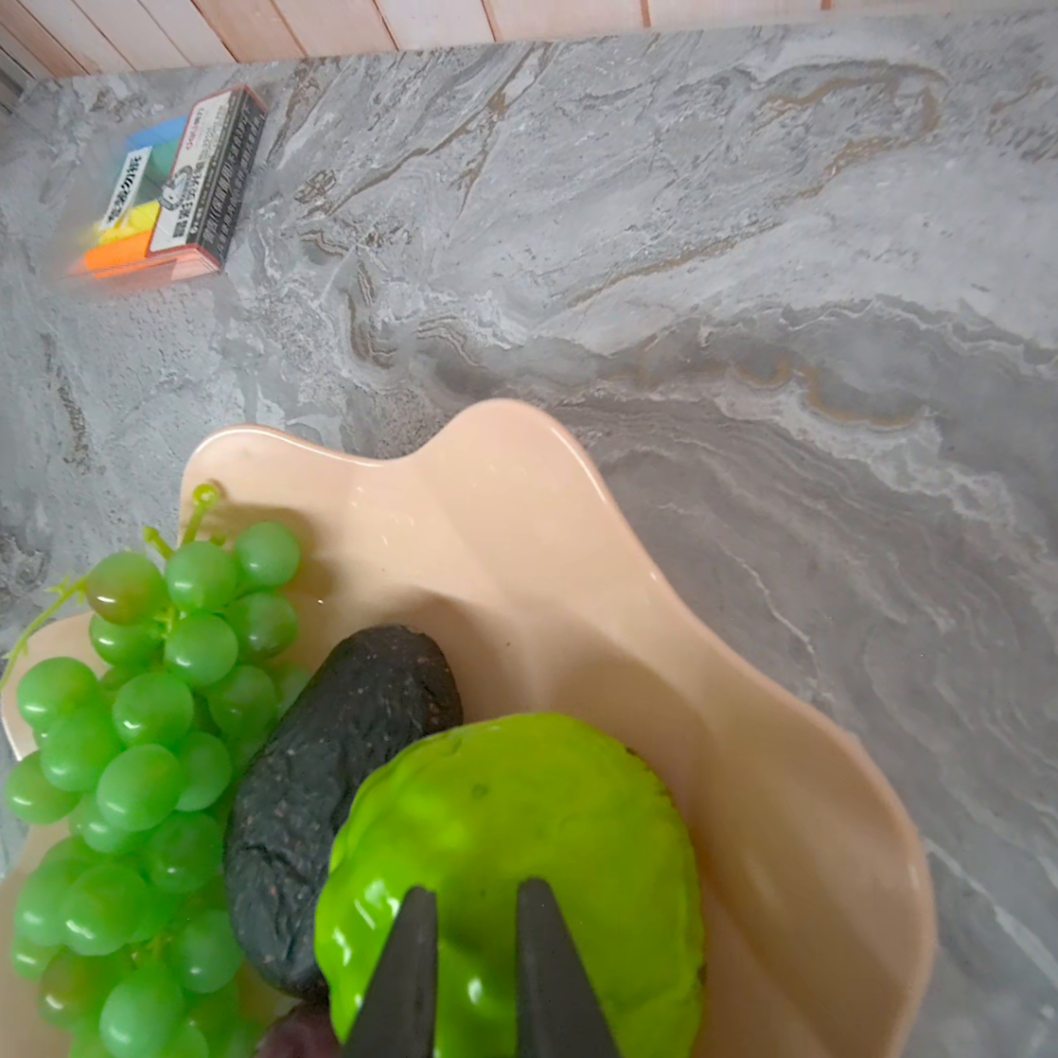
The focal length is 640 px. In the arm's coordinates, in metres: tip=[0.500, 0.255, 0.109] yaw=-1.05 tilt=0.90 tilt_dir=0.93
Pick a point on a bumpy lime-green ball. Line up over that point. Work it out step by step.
Bumpy lime-green ball: pixel (516, 798)
Spot straight below the gripper: (481, 922)
Offset right in the image ≈ 0.002 m
Offset up in the image ≈ 0.016 m
Image right, in the arm's axes = (cos(yaw), sin(yaw)) = (cos(-1.05), sin(-1.05)) = (0.498, -0.867)
Image up, in the arm's axes = (-sin(yaw), cos(yaw)) = (0.867, 0.498)
Move = offset right · image right + offset up · image up = 0.002 · (0.498, -0.867) + 0.016 · (0.867, 0.498) = (0.015, 0.006) m
New position = tip + move = (0.500, 0.255) + (0.015, 0.006) = (0.515, 0.261) m
Length of the move = √(0.015² + 0.006²) = 0.016 m
Lined up to begin with (within 0.02 m)? 0.016 < 0.02, so yes
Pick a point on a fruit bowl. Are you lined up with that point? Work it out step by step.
Fruit bowl: pixel (478, 541)
Spot straight below the gripper: (481, 922)
Offset right in the image ≈ -0.025 m
Offset up in the image ≈ 0.077 m
Image right, in the arm's axes = (cos(yaw), sin(yaw)) = (cos(-1.05), sin(-1.05)) = (0.498, -0.867)
Image up, in the arm's axes = (-sin(yaw), cos(yaw)) = (0.867, 0.498)
Move = offset right · image right + offset up · image up = -0.025 · (0.498, -0.867) + 0.077 · (0.867, 0.498) = (0.054, 0.060) m
New position = tip + move = (0.500, 0.255) + (0.054, 0.060) = (0.554, 0.315) m
Length of the move = √(0.054² + 0.060²) = 0.081 m
Lined up (within 0.02 m)? 0.081 ≥ 0.02, so no
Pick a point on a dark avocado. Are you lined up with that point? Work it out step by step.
Dark avocado: pixel (377, 699)
Spot straight below the gripper: (481, 922)
Offset right in the image ≈ -0.050 m
Offset up in the image ≈ 0.038 m
Image right, in the arm's axes = (cos(yaw), sin(yaw)) = (cos(-1.05), sin(-1.05)) = (0.498, -0.867)
Image up, in the arm's axes = (-sin(yaw), cos(yaw)) = (0.867, 0.498)
Move = offset right · image right + offset up · image up = -0.050 · (0.498, -0.867) + 0.038 · (0.867, 0.498) = (0.008, 0.062) m
New position = tip + move = (0.500, 0.255) + (0.008, 0.062) = (0.508, 0.317) m
Length of the move = √(0.008² + 0.062²) = 0.063 m
Lined up (within 0.02 m)? 0.063 ≥ 0.02, so no
